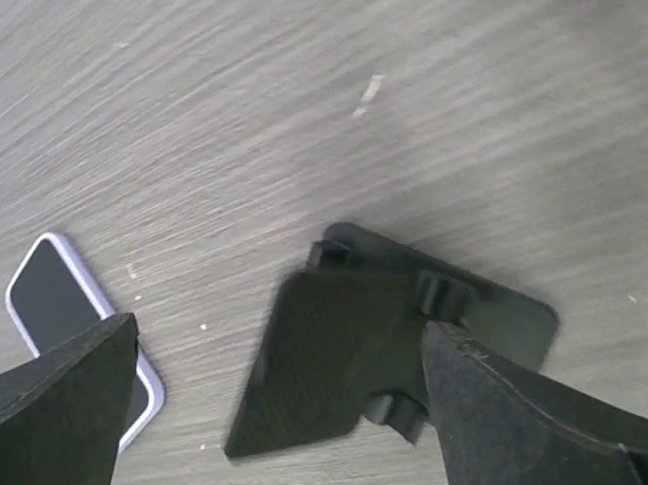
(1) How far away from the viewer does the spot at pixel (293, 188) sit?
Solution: ~11.7 in.
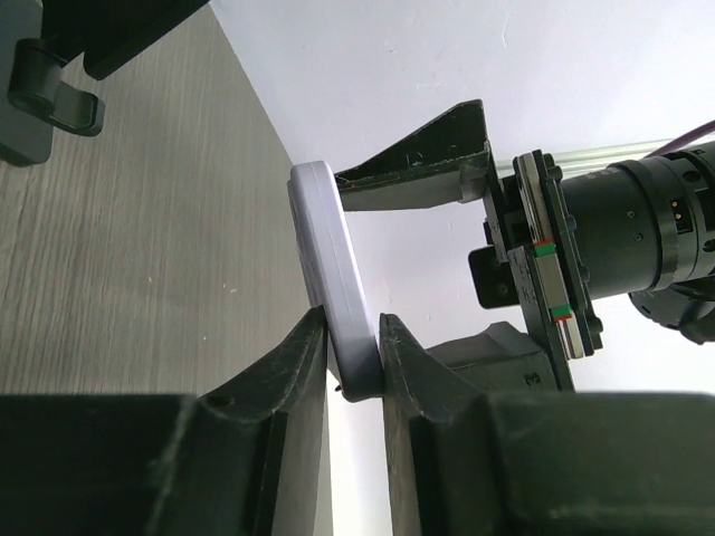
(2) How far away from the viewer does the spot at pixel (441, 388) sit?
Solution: ~3.1 in.
